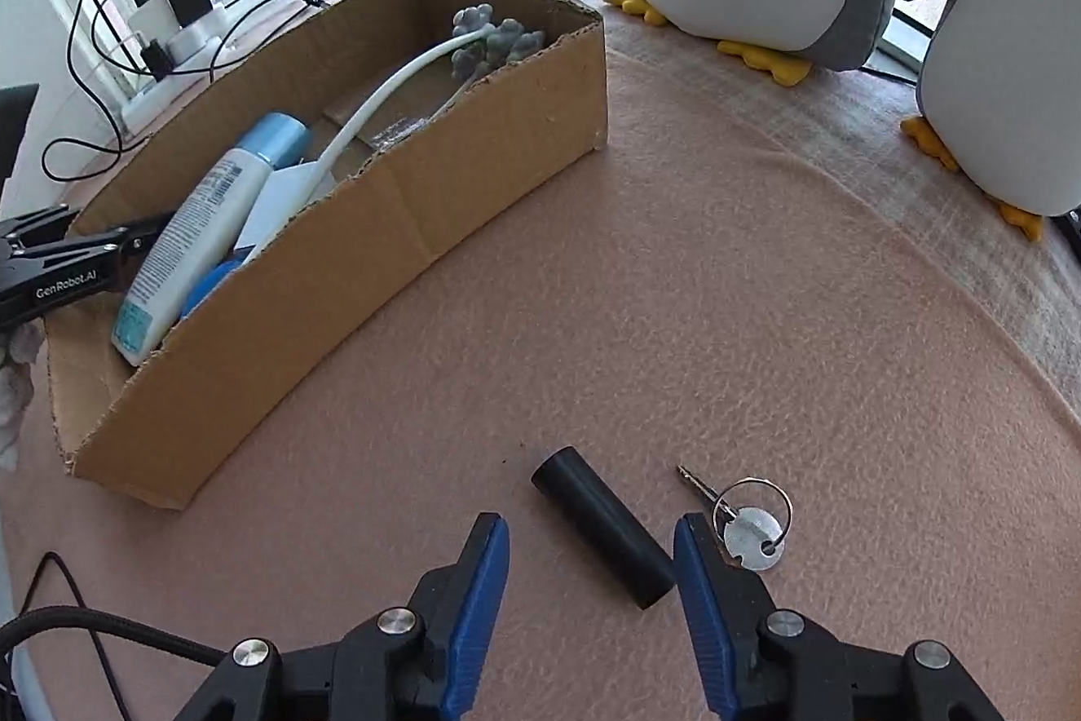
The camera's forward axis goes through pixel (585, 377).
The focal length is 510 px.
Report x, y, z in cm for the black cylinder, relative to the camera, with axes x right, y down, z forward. (0.4, 3.5, 14.1)
